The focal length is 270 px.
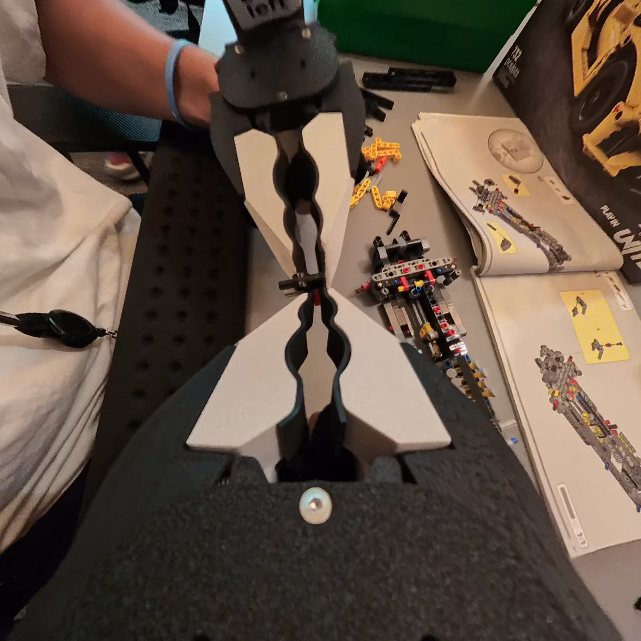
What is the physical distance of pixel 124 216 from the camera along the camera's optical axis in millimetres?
284

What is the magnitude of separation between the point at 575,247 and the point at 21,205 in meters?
0.534

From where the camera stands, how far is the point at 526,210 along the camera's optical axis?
0.338 metres

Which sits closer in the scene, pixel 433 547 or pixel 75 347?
pixel 433 547

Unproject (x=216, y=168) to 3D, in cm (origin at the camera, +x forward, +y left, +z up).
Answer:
(28.0, 10.8, 15.8)

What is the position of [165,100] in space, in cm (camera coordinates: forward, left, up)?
(25.5, 14.7, 20.9)

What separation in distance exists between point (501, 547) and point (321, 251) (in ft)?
0.427

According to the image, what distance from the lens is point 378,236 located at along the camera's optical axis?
0.290 m

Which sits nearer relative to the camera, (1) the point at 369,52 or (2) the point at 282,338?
(2) the point at 282,338

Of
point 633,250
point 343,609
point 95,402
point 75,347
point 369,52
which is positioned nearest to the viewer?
point 343,609

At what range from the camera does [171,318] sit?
0.738ft

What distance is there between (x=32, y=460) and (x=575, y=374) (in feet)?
1.545

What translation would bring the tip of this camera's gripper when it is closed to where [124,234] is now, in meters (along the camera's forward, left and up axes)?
(0.125, 0.202, 0.074)

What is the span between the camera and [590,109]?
0.332m

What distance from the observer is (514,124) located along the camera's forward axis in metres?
0.405

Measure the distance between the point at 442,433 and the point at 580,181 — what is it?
18.72 inches

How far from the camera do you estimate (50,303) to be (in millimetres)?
200

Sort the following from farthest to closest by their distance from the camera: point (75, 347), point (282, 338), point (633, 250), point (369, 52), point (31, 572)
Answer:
point (369, 52), point (633, 250), point (31, 572), point (75, 347), point (282, 338)

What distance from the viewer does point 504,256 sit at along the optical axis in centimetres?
28.6

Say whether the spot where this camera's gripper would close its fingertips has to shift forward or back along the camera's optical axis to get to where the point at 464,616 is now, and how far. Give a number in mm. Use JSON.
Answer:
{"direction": "back", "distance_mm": 114}

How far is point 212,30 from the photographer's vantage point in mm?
386

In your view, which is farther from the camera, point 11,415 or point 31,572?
point 31,572

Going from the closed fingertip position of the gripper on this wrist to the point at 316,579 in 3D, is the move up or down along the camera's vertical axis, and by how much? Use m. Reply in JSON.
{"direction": "down", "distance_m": 0.055}

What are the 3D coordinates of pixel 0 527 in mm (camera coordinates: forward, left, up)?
(195, 232, -150)

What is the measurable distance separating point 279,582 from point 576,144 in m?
0.535

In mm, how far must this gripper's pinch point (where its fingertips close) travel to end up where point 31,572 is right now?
383

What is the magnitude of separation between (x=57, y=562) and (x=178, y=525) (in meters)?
0.376
